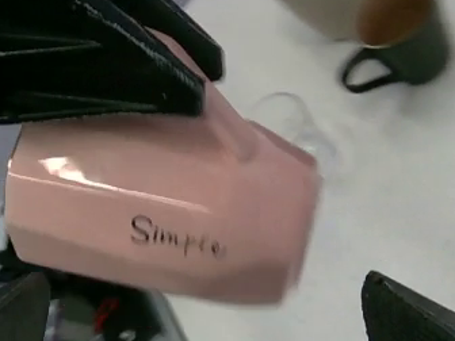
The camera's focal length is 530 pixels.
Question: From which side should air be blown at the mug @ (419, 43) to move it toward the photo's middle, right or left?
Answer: right

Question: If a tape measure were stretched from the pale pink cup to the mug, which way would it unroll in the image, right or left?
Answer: right

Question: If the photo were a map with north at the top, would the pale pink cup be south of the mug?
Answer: yes

